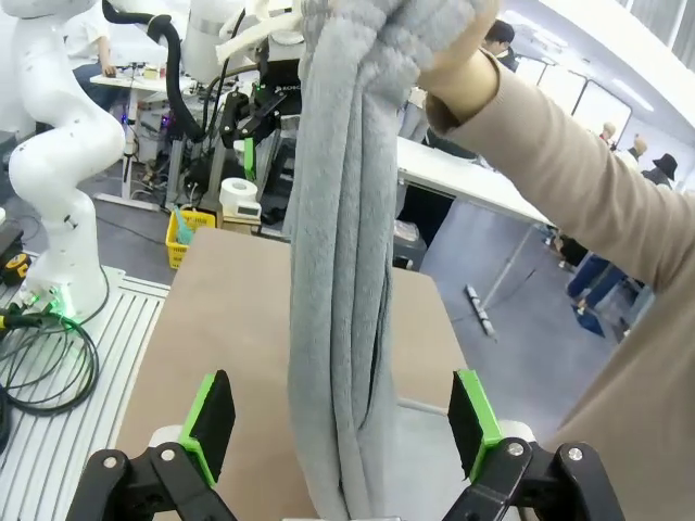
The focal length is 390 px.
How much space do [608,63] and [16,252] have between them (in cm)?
598.2

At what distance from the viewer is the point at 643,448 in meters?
0.367

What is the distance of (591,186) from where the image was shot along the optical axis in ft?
1.056

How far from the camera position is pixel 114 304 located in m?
0.769

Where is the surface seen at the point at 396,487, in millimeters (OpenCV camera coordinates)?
(70, 306, 499)

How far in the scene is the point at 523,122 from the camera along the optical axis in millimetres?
276

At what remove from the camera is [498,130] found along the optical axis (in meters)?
0.281

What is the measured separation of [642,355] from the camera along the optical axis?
42.1 centimetres

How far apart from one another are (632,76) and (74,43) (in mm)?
5967

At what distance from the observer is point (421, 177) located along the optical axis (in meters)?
1.767

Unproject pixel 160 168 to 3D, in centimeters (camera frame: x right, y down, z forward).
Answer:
(-139.2, -76.6, 264.4)

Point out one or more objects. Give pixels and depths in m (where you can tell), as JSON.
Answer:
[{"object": "beige sleeve", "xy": [542, 163], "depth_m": 0.300}, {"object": "pants", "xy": [342, 282]}]

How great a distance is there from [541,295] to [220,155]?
2.754 m

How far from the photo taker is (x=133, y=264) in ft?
6.266

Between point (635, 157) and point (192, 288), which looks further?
point (635, 157)

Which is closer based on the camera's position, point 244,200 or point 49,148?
point 49,148

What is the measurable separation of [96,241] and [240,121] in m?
0.524

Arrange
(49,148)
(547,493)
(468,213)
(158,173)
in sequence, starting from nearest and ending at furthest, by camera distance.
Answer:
1. (547,493)
2. (49,148)
3. (158,173)
4. (468,213)
